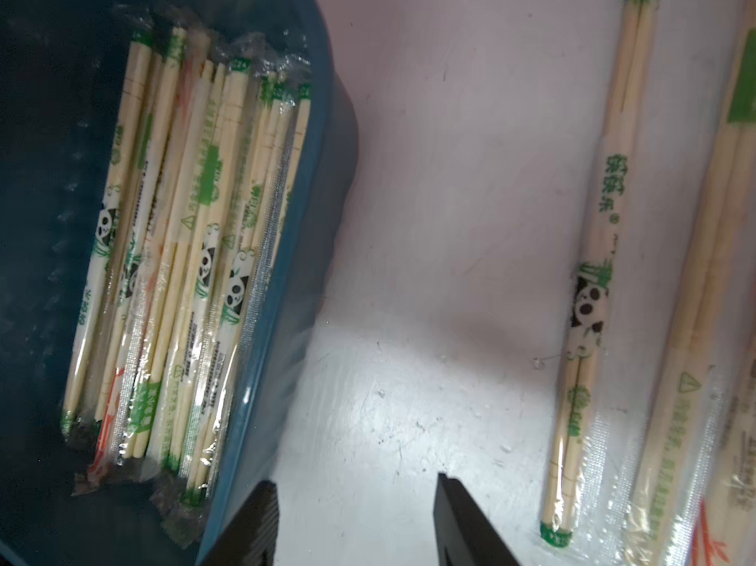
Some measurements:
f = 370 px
(1) How far is the teal storage box seen at (89,545) from the tool's pointing line, up or down, in the wrist camera image? Roughly is fine. Don't use digits.
Solution: Down: nine centimetres
(2) Relative to the gripper, how far over to the left or right is the teal storage box seen at (89,545)? Roughly is fine. Don't use digits.
Solution: Left: thirteen centimetres
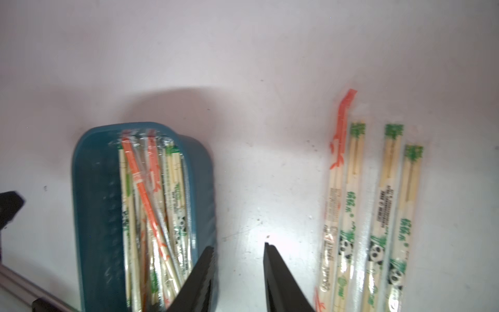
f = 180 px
(3) Relative to the gripper, how far over to the left or right is the teal storage box seen at (96,164)? Roughly is fine. Don't use digits.
Solution: Left: nineteen centimetres
